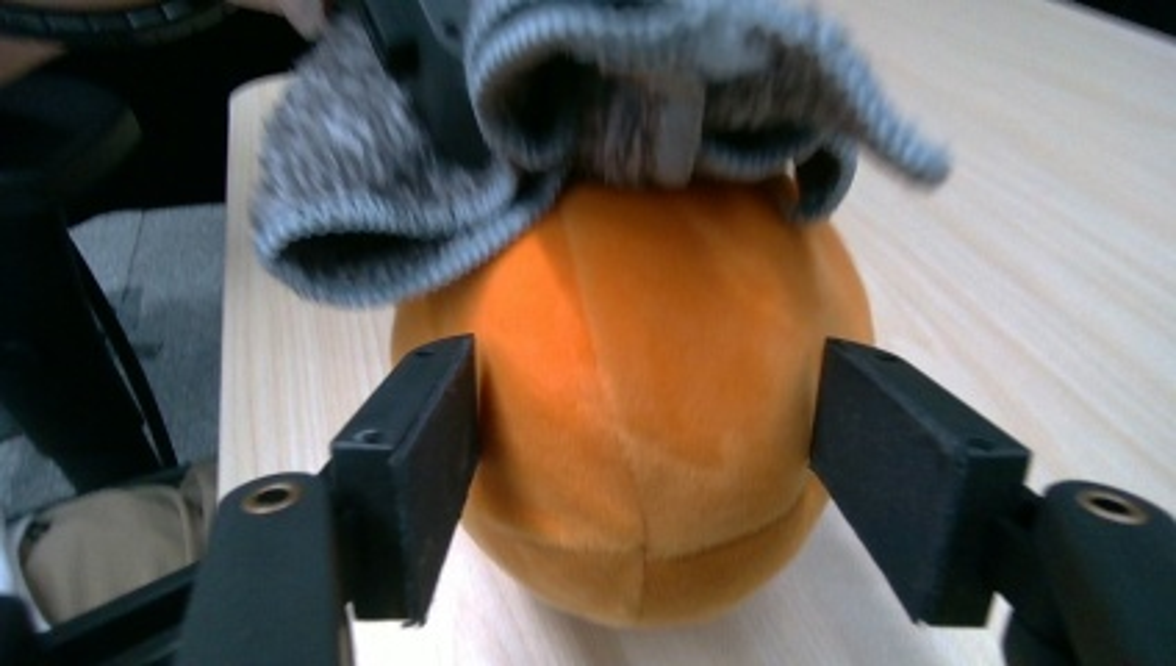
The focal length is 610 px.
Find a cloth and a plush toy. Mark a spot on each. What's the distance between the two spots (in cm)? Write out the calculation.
Cloth: pixel (655, 92), depth ≈ 8.7 cm
Plush toy: pixel (630, 256), depth ≈ 10.5 cm
Offset in the image plane ≈ 2.2 cm
Depth offset = 10.5 - 8.7 = 1.8 cm
Straight-line distance = sqrt(offset in the image plane^2 + depth offset^2) = sqrt(2.2^2 + 1.8^2) = 2.8 cm
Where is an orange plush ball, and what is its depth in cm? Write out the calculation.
Location: (650, 314)
Edges: (542, 221), (778, 564)
Span in the image = sqrt((778 - 542)^2 + (564 - 221)^2) = 416 px
Actual span ≈ 7.0 cm
Distance from the camera = focal length * actual span / span in the image = 610 * 7.0 / 416 = 10.3 cm
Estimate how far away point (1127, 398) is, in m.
0.21
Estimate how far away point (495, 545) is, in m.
0.10
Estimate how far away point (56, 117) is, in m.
0.28
